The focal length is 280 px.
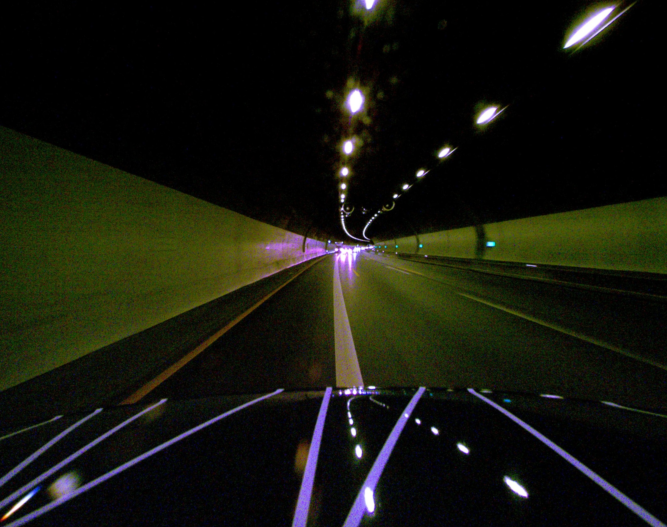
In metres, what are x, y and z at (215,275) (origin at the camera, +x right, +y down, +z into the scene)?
(-3.93, 0.39, 9.18)

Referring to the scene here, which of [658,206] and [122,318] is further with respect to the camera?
[658,206]

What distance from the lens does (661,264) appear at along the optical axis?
1091cm

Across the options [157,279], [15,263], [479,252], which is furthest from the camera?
[479,252]

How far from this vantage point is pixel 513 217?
19.2 metres

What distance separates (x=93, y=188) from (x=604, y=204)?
18394mm

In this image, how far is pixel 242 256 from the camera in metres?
12.0

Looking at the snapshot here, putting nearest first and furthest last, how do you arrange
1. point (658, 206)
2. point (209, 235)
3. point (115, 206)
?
point (115, 206) < point (209, 235) < point (658, 206)

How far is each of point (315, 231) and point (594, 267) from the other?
31.8 metres

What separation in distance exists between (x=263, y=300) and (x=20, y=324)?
5686mm

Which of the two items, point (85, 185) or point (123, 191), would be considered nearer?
point (85, 185)

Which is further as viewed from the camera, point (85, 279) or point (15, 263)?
point (85, 279)

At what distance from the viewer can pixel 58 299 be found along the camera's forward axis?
3951 mm

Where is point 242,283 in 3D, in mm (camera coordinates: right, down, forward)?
(-3812, 820, 11498)

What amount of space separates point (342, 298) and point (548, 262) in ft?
47.8

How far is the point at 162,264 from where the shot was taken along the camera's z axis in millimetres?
6372

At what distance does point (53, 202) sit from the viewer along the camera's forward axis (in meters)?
3.75

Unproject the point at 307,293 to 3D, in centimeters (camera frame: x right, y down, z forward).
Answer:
(-97, 109, 1031)

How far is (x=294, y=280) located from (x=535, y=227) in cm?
1549

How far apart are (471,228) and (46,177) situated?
90.3 ft

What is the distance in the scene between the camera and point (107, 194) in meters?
4.58

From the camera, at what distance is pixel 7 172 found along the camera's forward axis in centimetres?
314

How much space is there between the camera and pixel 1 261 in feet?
10.7
